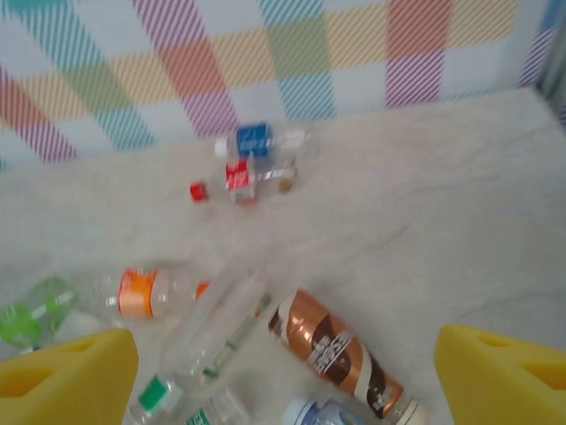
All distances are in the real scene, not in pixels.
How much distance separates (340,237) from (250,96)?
301 mm

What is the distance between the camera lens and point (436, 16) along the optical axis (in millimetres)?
487

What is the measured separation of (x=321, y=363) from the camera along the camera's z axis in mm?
321

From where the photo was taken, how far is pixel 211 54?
53.9cm

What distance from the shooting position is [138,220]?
21.83 inches

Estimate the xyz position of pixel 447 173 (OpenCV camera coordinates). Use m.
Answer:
(0.236, -0.055, 0.482)

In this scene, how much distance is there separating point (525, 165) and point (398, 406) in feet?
1.198

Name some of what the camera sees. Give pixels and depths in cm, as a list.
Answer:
- brown-labelled bottle (340, 350): 31.9 cm

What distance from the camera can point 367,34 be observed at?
50.9 cm

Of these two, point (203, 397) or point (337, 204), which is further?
point (337, 204)

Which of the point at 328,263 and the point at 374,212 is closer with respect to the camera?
the point at 328,263

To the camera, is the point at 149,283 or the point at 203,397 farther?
the point at 149,283

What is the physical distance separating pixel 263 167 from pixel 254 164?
0.016 m

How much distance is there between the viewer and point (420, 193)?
472 mm

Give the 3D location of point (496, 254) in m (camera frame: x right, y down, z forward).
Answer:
(0.252, 0.047, 0.399)

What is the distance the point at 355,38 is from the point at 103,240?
0.494 metres

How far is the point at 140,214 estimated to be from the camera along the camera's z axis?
0.562 meters

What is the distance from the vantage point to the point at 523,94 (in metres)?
0.543
